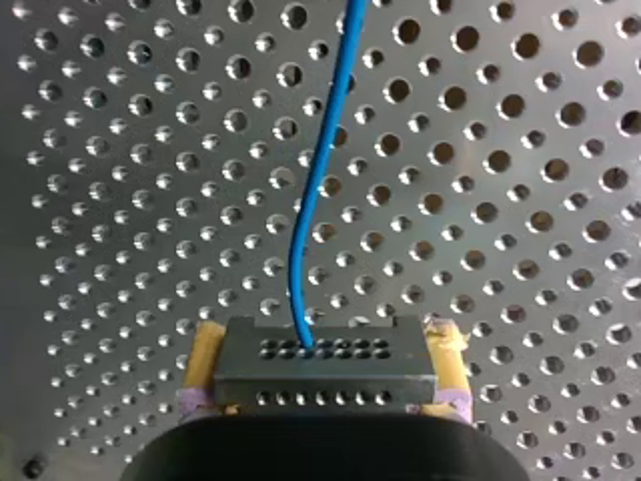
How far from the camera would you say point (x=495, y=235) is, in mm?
Depth: 232 mm.
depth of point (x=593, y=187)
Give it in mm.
Roughly 218 mm from the viewpoint.
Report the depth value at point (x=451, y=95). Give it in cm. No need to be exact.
Around 22 cm.
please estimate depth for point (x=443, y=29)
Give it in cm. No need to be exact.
The camera is 21 cm from point (x=443, y=29).
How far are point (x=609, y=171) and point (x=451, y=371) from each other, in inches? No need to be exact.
About 5 in.
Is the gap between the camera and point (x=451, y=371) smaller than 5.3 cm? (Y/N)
N
